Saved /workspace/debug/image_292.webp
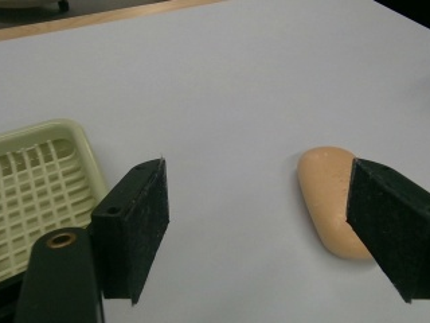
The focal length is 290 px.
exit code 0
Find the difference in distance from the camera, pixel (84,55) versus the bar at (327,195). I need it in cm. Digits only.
13.2

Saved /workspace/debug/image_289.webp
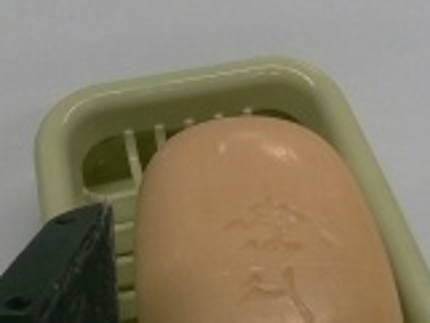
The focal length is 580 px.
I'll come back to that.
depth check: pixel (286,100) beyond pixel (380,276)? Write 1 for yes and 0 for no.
1

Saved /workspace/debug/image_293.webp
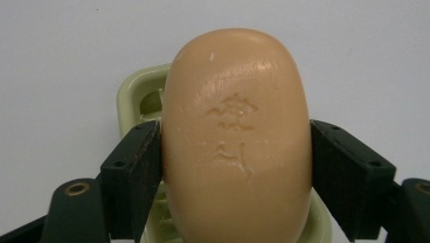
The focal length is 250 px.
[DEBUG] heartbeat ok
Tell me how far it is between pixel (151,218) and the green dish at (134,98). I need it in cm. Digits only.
6.7

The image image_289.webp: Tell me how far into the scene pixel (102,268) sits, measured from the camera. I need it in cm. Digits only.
8.8

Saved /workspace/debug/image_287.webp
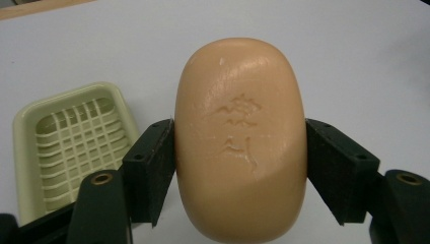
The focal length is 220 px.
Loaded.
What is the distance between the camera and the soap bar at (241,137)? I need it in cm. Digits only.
8.2

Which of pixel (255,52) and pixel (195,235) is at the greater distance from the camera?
pixel (195,235)

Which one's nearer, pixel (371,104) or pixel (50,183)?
pixel (50,183)

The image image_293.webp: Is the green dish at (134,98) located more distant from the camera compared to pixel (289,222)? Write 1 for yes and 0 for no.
1

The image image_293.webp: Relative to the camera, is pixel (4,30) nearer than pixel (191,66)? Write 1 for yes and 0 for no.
0

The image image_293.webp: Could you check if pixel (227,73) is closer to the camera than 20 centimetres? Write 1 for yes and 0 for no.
1

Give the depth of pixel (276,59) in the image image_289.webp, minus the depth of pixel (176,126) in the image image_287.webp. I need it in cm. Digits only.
7.7

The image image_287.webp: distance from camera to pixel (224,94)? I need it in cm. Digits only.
8.4

